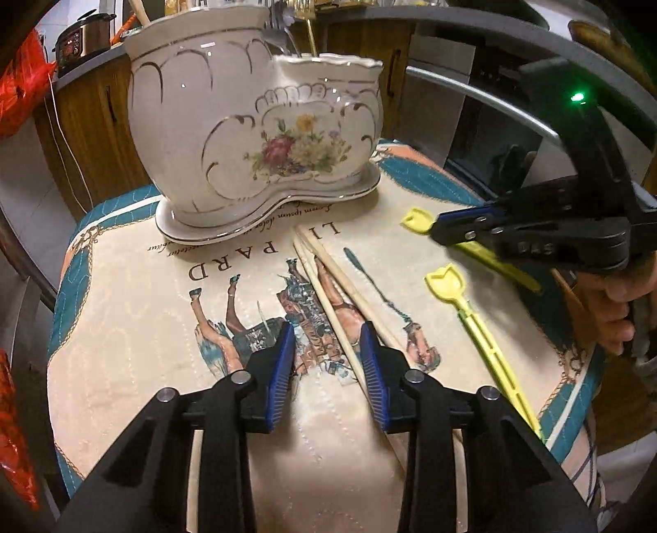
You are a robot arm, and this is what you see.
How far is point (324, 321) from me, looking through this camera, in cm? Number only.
13.6
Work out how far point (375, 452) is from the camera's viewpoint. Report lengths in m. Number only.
0.091
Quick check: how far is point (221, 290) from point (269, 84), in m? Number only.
0.122
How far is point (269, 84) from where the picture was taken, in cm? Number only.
10.5
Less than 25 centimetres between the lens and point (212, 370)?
Yes
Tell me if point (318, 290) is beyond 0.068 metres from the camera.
Yes
